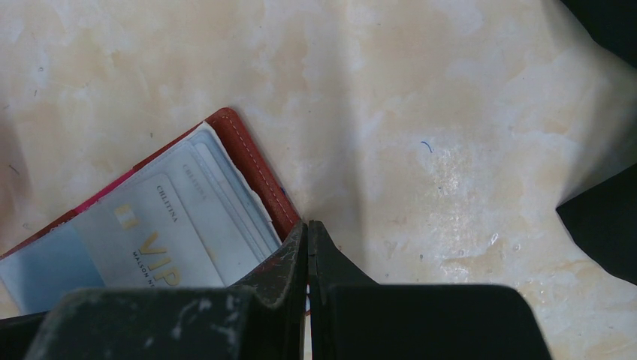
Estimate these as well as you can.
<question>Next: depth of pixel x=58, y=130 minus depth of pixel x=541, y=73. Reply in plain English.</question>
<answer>Subtracting the depth of pixel x=541, y=73 from that of pixel x=58, y=130 gives 0.035 metres.</answer>
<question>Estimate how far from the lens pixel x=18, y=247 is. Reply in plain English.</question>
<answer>Pixel x=18, y=247 is at a depth of 0.170 metres.</answer>
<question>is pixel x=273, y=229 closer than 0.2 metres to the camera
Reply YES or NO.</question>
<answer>YES</answer>
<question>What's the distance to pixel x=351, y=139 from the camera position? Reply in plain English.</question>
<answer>The depth of pixel x=351, y=139 is 0.145 metres.</answer>
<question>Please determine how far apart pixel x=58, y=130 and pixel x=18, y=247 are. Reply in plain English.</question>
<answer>As the crow flies, pixel x=58, y=130 to pixel x=18, y=247 is 0.067 metres.</answer>
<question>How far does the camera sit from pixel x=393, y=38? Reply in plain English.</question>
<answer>From the viewpoint of this photo, pixel x=393, y=38 is 0.136 metres away.</answer>
